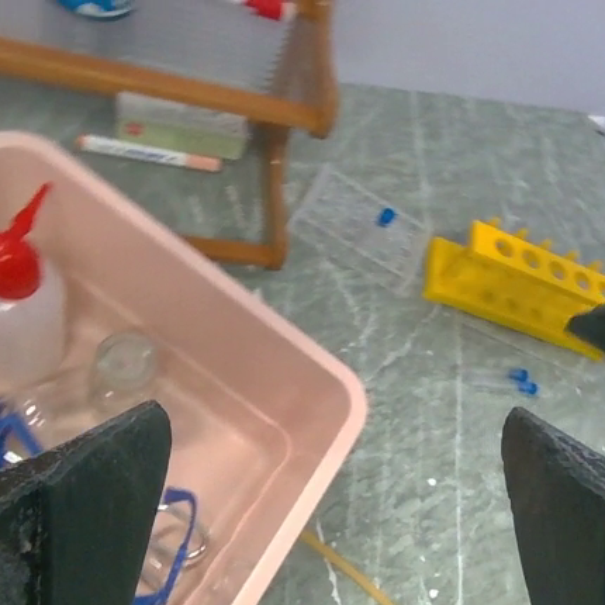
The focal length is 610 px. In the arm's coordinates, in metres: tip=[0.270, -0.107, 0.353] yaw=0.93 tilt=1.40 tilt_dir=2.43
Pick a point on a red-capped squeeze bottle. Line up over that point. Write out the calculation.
Red-capped squeeze bottle: at (10, 287)
Where the gripper would land: (153, 575)
Gap right in the picture ~ -0.118 m
Gap up in the picture ~ 0.133 m
Picture right, in the arm's axes = (cos(yaw), sin(yaw)) = (cos(0.93), sin(0.93)) = (0.598, 0.802)
Picture up, in the arm's axes = (-sin(yaw), cos(yaw)) = (-0.802, 0.598)
Move = gap right * picture right + gap up * picture up = -0.118 * (0.598, 0.802) + 0.133 * (-0.802, 0.598) = (-0.177, -0.015) m
Target = tip + move = (0.270, -0.107) + (-0.177, -0.015) = (0.093, -0.122) m
Distance to move = sqrt((-0.177)**2 + (-0.015)**2) = 0.178 m
Already lined up (within 0.02 m)? 0.178 >= 0.02, so no
